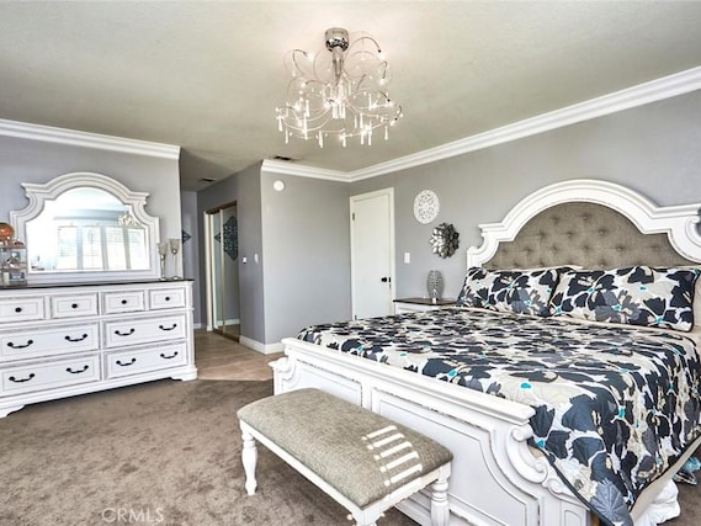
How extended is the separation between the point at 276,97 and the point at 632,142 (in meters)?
2.62

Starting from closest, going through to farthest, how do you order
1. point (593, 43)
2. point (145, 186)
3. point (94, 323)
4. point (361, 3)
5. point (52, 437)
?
point (361, 3)
point (593, 43)
point (52, 437)
point (94, 323)
point (145, 186)

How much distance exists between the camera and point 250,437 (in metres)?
1.88

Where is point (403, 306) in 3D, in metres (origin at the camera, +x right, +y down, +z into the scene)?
(0.56, 0.45, 4.04)

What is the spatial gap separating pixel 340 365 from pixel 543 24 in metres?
2.05

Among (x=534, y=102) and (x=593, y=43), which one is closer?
(x=593, y=43)

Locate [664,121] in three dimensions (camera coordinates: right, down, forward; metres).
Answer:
(2.18, -0.98, 2.64)

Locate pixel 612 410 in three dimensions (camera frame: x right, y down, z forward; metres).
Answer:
(0.88, 0.49, 1.27)

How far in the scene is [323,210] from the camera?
205 inches

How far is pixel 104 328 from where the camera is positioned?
3.40m

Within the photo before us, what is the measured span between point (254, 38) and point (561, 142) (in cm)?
253

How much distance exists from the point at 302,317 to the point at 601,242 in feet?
11.2

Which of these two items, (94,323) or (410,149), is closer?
(94,323)

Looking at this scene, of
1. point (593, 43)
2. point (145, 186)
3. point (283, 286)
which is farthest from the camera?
point (283, 286)

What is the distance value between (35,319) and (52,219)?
942 millimetres

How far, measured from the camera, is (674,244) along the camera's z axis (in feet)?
8.31

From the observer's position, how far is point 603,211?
9.51 feet

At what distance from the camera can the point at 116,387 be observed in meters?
3.52

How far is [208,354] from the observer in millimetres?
4848

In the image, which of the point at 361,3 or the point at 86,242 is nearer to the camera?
the point at 361,3

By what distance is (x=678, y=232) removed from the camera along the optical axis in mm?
2520

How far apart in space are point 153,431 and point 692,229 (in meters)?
3.80

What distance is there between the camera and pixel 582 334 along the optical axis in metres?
2.13
